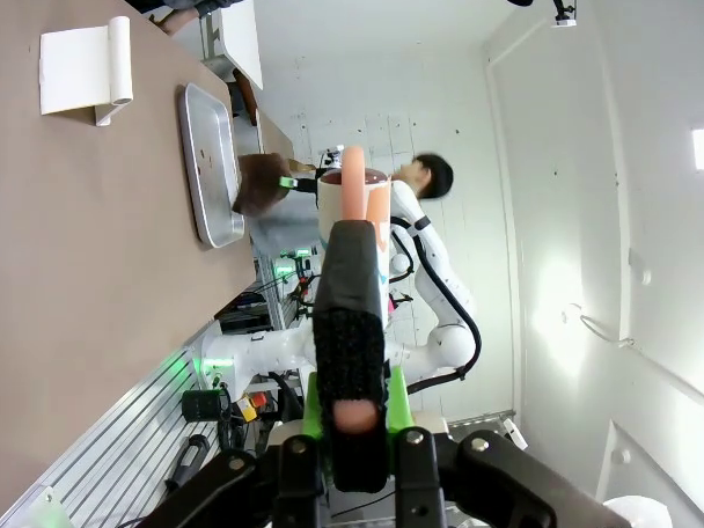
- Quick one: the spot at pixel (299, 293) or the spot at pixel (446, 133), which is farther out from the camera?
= spot at pixel (446, 133)
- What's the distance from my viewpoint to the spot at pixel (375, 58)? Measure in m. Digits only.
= 3.87
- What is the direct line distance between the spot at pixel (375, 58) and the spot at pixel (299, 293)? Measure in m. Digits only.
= 2.71
